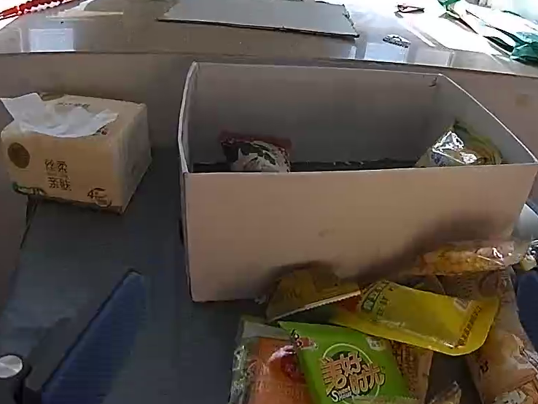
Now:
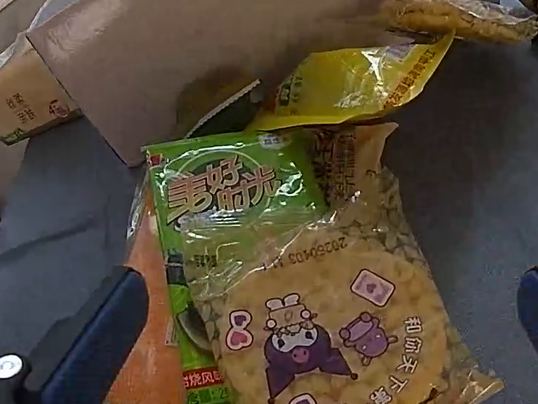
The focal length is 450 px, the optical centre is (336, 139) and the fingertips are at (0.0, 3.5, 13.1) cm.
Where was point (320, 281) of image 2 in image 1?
out of view
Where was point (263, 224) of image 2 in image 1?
out of view
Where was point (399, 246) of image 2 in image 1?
out of view
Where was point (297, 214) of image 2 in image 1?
[402, 400]
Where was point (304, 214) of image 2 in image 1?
[405, 401]
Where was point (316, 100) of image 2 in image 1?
[401, 322]
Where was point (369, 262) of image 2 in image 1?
out of view
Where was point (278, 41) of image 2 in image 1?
[365, 257]
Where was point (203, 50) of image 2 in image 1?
[315, 247]
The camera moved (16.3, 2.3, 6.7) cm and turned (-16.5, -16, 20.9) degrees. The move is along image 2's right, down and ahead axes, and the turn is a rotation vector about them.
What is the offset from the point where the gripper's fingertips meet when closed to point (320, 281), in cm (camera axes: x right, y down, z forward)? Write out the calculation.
In image 1: out of view, so can't triangulate
Depth ≈ 14.0 cm
Right of the camera ≈ -0.5 cm
Down from the camera ≈ 4.6 cm
From the fingertips = (right, down, depth) − fingertips = (-0.5, 4.6, 14.0) − (0.0, 3.5, 13.1) = (-0.5, 1.1, 0.9) cm
Is that point where the fingertips would close? maybe
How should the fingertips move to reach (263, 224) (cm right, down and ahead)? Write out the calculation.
In image 1: out of view, so can't triangulate
Depth ≈ 16.7 cm
Right of the camera = (x − centre x) × depth / focal length = (263 − 336) × 16.7 / 450 = -2.7 cm
Down from the camera = (y − centre y) × depth / focal length = (224 − 139) × 16.7 / 450 = 3.2 cm
From the fingertips = (right, down, depth) − fingertips = (-2.7, 3.2, 16.7) − (0.0, 3.5, 13.1) = (-2.7, -0.3, 3.6) cm
Is that point where the fingertips would close? no
